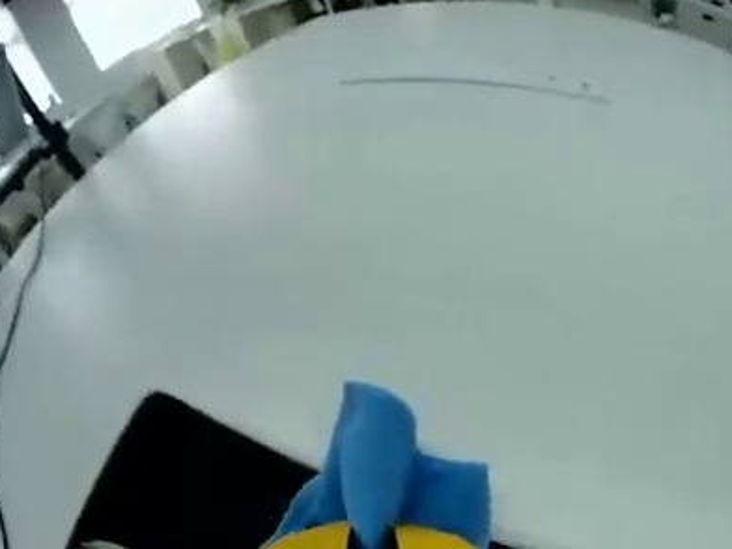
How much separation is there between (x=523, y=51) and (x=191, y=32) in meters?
4.565

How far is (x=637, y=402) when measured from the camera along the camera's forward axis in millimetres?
125

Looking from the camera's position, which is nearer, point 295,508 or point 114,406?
point 295,508

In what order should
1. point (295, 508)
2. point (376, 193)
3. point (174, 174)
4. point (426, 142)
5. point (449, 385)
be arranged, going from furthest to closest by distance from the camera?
1. point (174, 174)
2. point (426, 142)
3. point (376, 193)
4. point (449, 385)
5. point (295, 508)

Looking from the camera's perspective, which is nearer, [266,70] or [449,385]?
[449,385]

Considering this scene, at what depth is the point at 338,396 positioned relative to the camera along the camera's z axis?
159 mm

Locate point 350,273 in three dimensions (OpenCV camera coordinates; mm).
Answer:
(-8, -1, 207)

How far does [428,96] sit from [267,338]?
0.929ft

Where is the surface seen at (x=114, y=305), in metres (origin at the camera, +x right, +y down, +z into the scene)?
(-0.186, 0.015, 0.251)

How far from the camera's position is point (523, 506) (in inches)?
4.38

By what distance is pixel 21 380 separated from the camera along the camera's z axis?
23.3 cm

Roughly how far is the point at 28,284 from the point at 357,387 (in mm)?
462

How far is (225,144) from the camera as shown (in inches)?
15.41

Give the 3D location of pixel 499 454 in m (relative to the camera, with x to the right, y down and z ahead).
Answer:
(0.050, 0.064, 0.127)

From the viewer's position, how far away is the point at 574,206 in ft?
0.678

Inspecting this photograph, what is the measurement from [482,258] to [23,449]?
32.9cm

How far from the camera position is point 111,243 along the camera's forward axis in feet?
1.058

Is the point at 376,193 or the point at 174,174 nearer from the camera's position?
the point at 376,193

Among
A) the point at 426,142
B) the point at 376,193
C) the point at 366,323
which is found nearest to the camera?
the point at 366,323

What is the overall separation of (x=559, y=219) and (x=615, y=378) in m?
0.098

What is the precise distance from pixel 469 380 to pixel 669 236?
0.497ft

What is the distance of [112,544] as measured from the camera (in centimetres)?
12.4

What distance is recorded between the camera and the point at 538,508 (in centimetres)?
10.9
